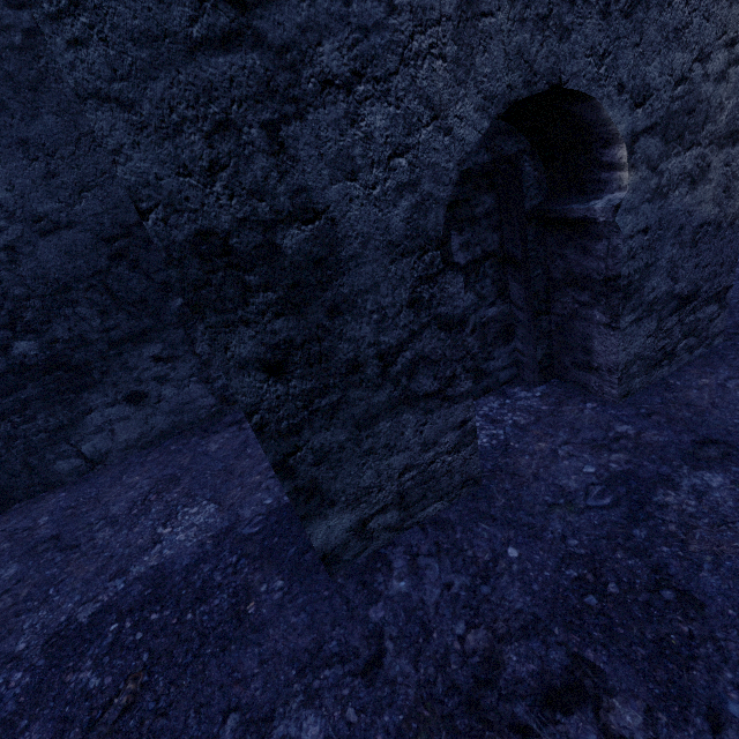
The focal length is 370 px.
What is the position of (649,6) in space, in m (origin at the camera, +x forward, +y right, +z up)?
(1.67, 1.27, 1.64)

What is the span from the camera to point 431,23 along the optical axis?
1.33 metres

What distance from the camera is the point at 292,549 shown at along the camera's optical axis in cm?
229

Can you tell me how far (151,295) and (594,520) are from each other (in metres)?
3.82

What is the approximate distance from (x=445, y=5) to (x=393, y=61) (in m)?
0.28

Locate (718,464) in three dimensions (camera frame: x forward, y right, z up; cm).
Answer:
(204, 193, -53)

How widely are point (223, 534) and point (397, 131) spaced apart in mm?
2597

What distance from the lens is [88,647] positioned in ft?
6.81

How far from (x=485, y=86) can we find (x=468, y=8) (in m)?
0.25

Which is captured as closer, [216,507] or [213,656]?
[213,656]

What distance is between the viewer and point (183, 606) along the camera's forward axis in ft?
7.03

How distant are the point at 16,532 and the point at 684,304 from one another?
5579 millimetres

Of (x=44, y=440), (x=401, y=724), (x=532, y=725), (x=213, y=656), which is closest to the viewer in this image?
(x=532, y=725)

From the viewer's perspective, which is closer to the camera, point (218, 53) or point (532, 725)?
point (218, 53)

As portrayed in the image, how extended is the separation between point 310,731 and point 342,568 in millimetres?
684

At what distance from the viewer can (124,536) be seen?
9.16 feet

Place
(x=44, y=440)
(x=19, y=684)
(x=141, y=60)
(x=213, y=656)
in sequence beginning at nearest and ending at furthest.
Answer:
(x=141, y=60) → (x=213, y=656) → (x=19, y=684) → (x=44, y=440)

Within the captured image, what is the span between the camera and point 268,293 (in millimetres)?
1421

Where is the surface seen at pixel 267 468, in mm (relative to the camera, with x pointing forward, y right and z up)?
(3061, -846, -818)

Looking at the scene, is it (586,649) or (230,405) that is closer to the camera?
(586,649)

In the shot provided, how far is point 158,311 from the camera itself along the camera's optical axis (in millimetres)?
3484

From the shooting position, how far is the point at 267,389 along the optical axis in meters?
1.55

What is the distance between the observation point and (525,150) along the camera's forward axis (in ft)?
7.45
